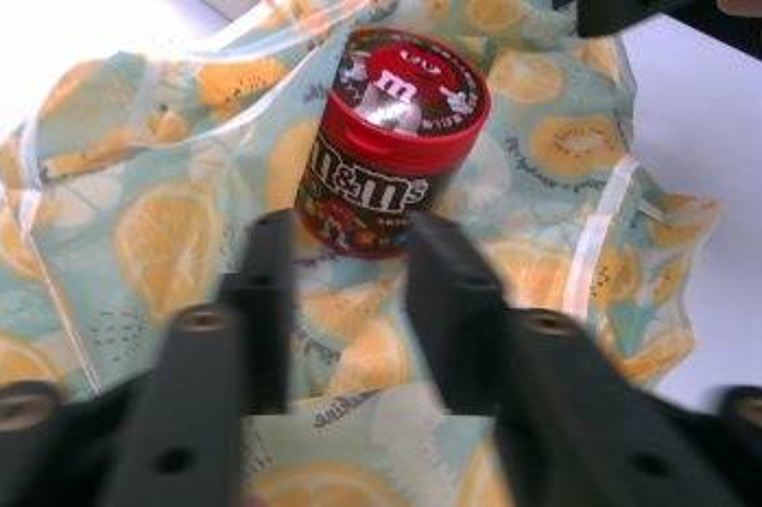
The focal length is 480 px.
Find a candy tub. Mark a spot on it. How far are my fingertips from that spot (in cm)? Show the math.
Where the fingertips would meet: pixel (339, 241), depth ≈ 10.8 cm
Candy tub: pixel (391, 140), depth ≈ 15.6 cm
Forward = object depth - fingertip depth = 15.6 - 10.8 = 4.8 cm
Right of the fingertips ≈ 1.9 cm
Down from the fingertips ≈ -3.5 cm
Distance = sqrt(forward^2 + right^2 + down^2) = sqrt(4.8^2 + 1.9^2 + (-3.5)^2) = 6.2 cm
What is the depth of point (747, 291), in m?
0.248
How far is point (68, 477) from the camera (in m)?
0.060
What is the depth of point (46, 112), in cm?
12.8
